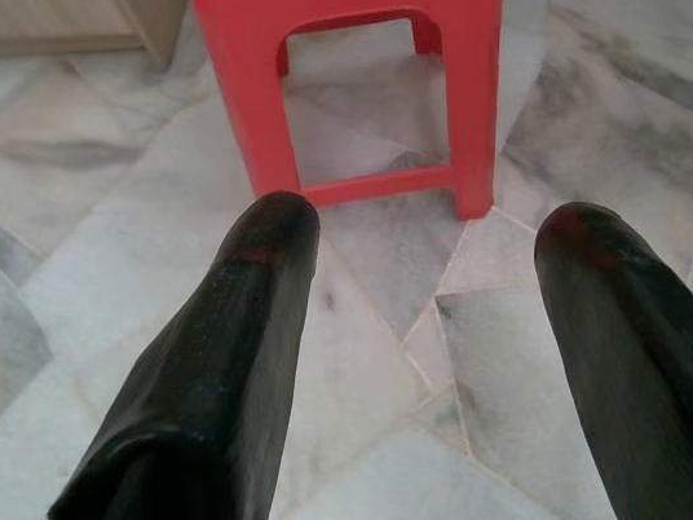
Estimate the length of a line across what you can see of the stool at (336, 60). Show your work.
Real size: about 27.5 cm
Opposite edges: (212, 60), (498, 60)
Apparent size = 498 - 212 = 286 px
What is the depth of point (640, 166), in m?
0.830
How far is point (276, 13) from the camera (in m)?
0.436
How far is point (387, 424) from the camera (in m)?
0.671
